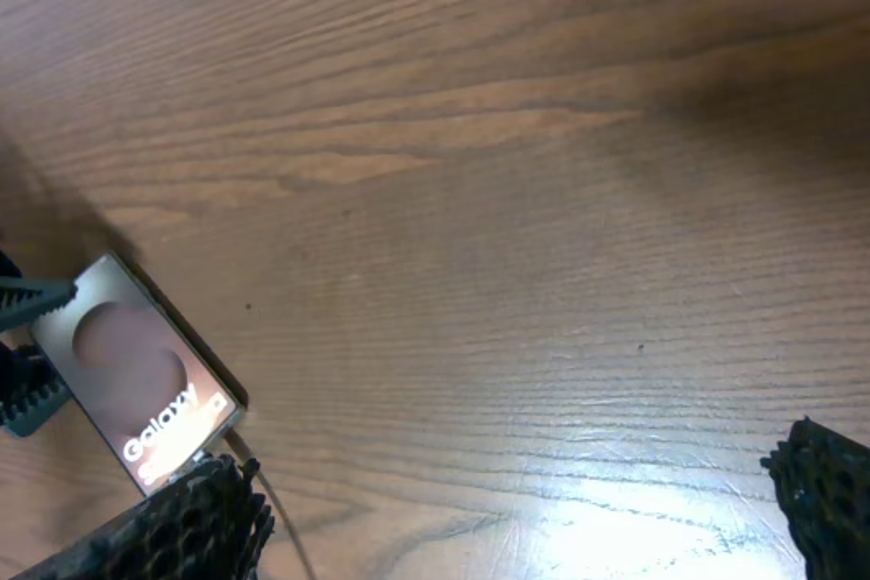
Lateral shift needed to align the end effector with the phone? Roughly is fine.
To line the gripper up with the phone, it needs to move 21 centimetres left.
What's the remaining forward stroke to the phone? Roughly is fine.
The fingertips would draw even with the phone after a forward move of 21 centimetres.
